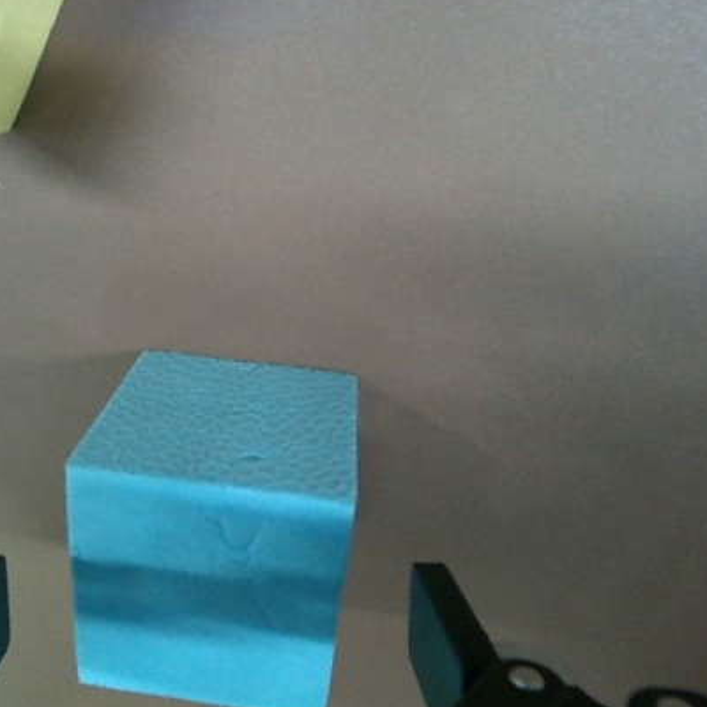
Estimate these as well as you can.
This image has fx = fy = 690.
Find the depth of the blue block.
Seen from the camera, the blue block lies at a depth of 13.3 cm.
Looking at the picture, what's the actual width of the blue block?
The width of the blue block is 5.5 cm.
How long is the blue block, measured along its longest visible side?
The physical length of the blue block comes to roughly 8.0 cm.
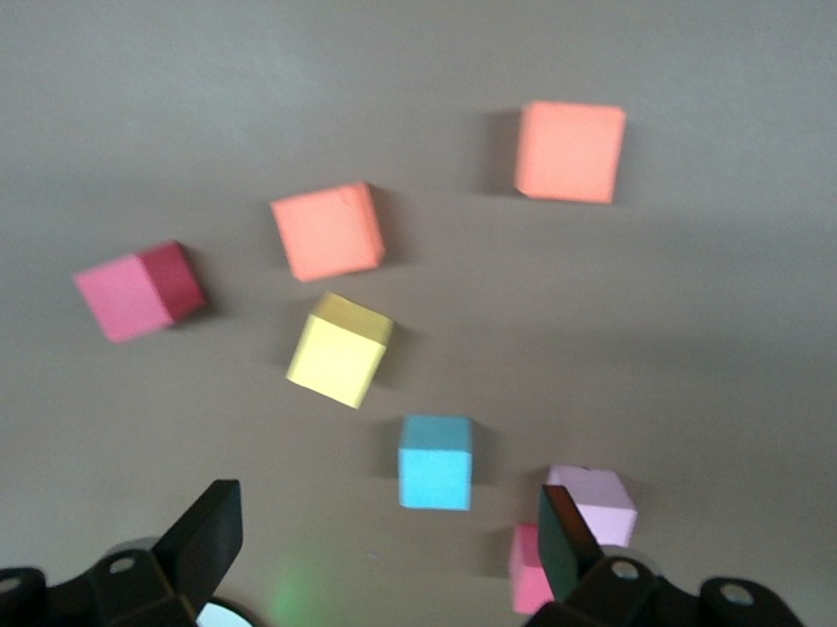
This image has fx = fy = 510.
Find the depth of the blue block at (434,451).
Seen from the camera, the blue block at (434,451) lies at a depth of 43.2 cm.
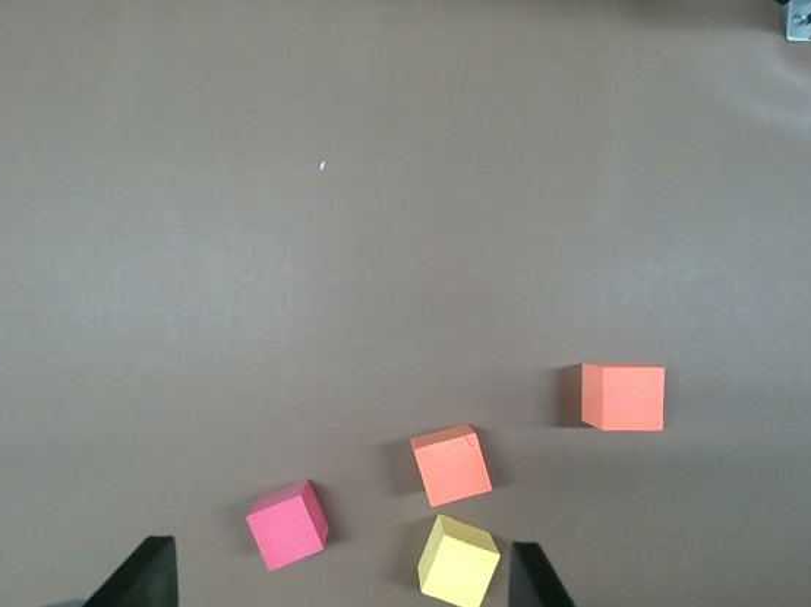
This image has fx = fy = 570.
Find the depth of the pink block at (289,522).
Seen from the camera, the pink block at (289,522) lies at a depth of 55.5 cm.
